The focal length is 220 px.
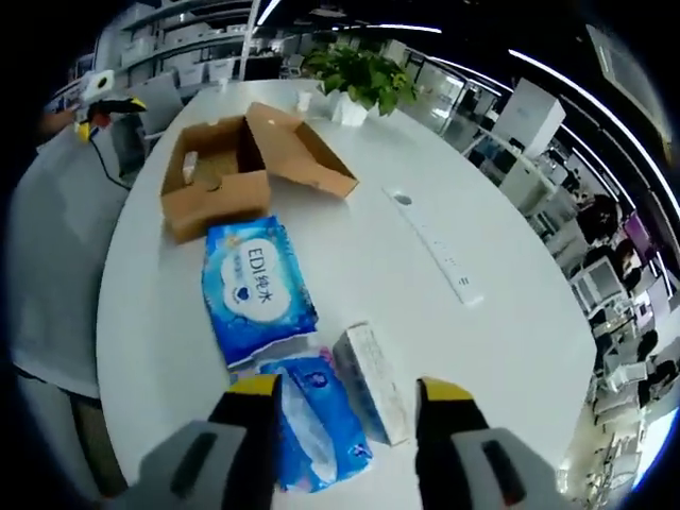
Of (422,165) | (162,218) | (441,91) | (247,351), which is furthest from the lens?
(441,91)

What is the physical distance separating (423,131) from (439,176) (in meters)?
0.504

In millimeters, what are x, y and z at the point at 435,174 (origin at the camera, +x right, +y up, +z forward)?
(254, 292, 583)

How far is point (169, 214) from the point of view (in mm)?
220

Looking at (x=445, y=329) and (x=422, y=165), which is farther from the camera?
(x=422, y=165)

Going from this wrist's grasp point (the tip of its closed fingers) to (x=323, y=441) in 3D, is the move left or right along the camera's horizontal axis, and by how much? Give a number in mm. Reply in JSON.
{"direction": "left", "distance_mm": 31}

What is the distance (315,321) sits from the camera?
0.761 feet

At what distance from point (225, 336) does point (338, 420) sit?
0.132 metres

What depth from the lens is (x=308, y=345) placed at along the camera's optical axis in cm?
24.3

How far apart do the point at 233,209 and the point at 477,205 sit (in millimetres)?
615

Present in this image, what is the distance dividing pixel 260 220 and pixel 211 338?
0.163m

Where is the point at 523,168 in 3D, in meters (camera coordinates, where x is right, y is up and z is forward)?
(2.225, 1.346, 1.978)

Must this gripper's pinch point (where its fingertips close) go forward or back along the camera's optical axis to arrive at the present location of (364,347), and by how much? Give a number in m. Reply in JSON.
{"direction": "forward", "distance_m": 0.066}

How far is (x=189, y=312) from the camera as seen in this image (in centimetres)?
22.1

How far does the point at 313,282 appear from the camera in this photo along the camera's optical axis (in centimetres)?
29.0

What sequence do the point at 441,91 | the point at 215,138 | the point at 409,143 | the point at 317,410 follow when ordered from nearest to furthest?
the point at 317,410
the point at 215,138
the point at 409,143
the point at 441,91

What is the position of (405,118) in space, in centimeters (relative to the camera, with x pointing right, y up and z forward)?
(29.6, 81.9, 94.8)

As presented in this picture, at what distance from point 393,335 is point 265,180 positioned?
0.266 meters

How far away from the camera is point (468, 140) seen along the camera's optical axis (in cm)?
387.0

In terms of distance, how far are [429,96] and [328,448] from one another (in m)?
6.662

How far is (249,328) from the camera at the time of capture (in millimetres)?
202

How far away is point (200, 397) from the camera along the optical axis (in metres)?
0.174

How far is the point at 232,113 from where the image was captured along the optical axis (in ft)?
1.899

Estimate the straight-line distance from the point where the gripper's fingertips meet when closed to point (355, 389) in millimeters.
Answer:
90

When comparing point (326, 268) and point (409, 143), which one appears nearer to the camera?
point (326, 268)

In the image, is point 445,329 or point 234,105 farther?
point 234,105

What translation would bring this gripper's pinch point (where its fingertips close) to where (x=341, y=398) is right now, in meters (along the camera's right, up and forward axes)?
(-0.018, -0.052, 0.043)
